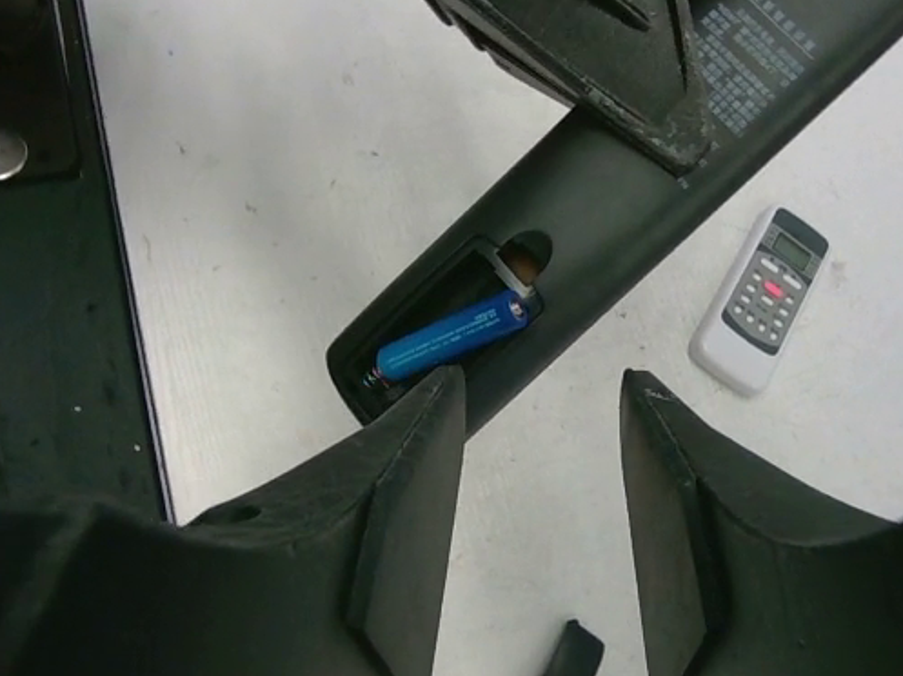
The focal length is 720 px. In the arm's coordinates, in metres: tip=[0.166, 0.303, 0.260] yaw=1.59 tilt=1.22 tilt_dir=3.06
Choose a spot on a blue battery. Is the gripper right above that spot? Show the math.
Blue battery: at (495, 317)
Going straight down, the gripper lands at: (496, 419)
Offset right in the picture ≈ -0.005 m
Offset up in the picture ≈ 0.023 m
Picture right, in the arm's axes = (cos(yaw), sin(yaw)) = (cos(1.59), sin(1.59)) = (-0.019, 1.000)
Picture up, in the arm's axes = (-sin(yaw), cos(yaw)) = (-1.000, -0.019)
Move = offset right · picture right + offset up · picture up = -0.005 · (-0.019, 1.000) + 0.023 · (-1.000, -0.019) = (-0.023, -0.005) m
New position = tip + move = (0.166, 0.303) + (-0.023, -0.005) = (0.143, 0.298) m
Distance to move = √((-0.023)² + (-0.005)²) = 0.024 m
Lined up (within 0.02 m)? 0.024 ≥ 0.02, so no
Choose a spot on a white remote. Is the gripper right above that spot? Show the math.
White remote: at (745, 329)
Going straight down, the gripper lands at: (496, 419)
Offset right in the picture ≈ 0.200 m
Offset up in the picture ≈ 0.098 m
Picture right, in the arm's axes = (cos(yaw), sin(yaw)) = (cos(1.59), sin(1.59)) = (-0.019, 1.000)
Picture up, in the arm's axes = (-sin(yaw), cos(yaw)) = (-1.000, -0.019)
Move = offset right · picture right + offset up · picture up = 0.200 · (-0.019, 1.000) + 0.098 · (-1.000, -0.019) = (-0.102, 0.198) m
New position = tip + move = (0.166, 0.303) + (-0.102, 0.198) = (0.064, 0.501) m
Distance to move = √((-0.102)² + 0.198²) = 0.223 m
Lined up (within 0.02 m)? 0.223 ≥ 0.02, so no
